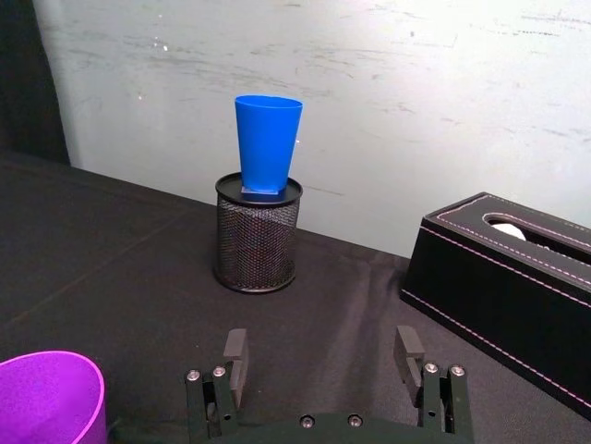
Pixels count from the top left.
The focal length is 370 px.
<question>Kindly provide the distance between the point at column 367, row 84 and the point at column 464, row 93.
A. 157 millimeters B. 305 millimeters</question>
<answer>A.</answer>
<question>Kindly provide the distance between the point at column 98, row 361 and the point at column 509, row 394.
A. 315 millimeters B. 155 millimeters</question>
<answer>A.</answer>
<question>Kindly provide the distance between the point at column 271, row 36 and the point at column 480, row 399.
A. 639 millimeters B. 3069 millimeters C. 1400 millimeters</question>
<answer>A.</answer>
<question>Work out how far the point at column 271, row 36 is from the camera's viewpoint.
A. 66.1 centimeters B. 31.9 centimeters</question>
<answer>A.</answer>
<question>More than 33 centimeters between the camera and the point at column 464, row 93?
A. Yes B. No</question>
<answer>A.</answer>
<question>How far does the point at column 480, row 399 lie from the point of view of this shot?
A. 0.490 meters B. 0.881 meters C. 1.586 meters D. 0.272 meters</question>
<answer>D.</answer>
